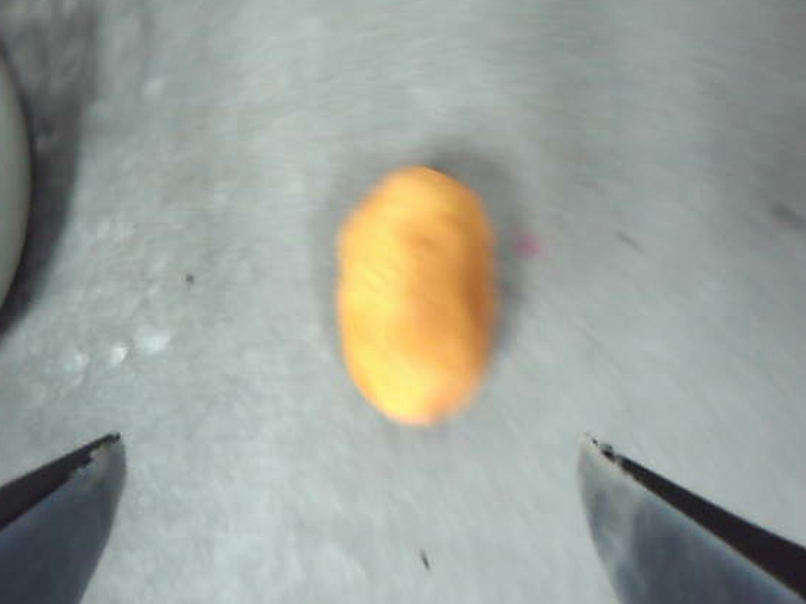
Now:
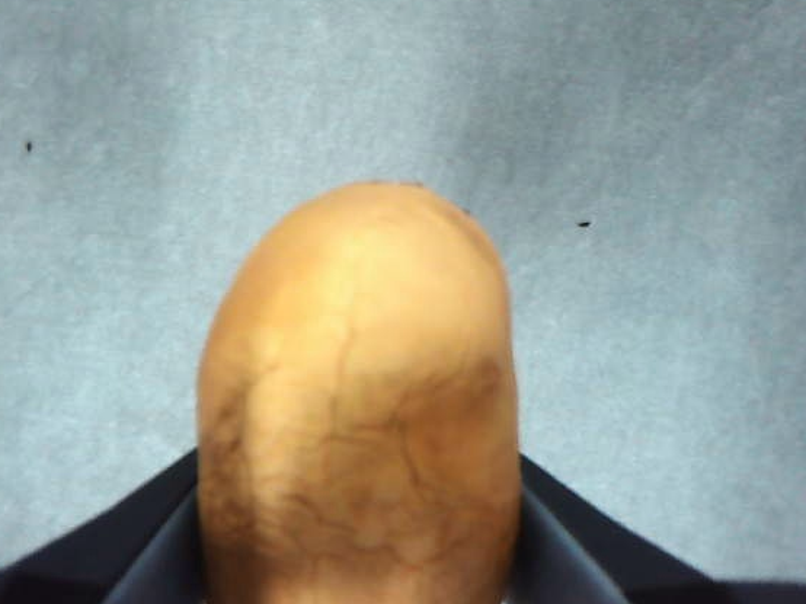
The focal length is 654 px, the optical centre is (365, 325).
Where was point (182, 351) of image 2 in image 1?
[345, 450]
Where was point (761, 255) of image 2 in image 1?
out of view
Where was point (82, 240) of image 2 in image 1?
[242, 354]
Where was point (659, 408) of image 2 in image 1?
out of view
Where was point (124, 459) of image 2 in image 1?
[307, 571]
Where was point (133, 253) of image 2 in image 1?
[286, 358]
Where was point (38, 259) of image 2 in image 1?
[208, 379]
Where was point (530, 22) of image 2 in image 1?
[661, 11]
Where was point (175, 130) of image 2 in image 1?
[307, 231]
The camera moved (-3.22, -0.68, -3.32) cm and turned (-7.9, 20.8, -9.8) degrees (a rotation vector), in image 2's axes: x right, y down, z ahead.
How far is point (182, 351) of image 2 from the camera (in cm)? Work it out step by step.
Same point in image 1: (345, 450)
Lens distortion: small
Corrected for the turn = (345, 450) rotated by (7.9, -20.8, 9.8) degrees = (81, 338)
Parallax in x = 81 - 182 = -101 px
Pixels from centre = 81 - 365 = -284 px
Depth = (focal length * move right - pixels from centre * move ahead) / parallax = (654 * (-3.22) - (-284) * (-3.32)) / (-101) = (-2105.88 - 942.88) / (-101) = -3048.76 / (-101) = 30.2 cm
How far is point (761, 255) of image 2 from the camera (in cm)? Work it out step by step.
Same point in image 1: out of view, so can't triangulate
Depth by eye: about 30.1 cm
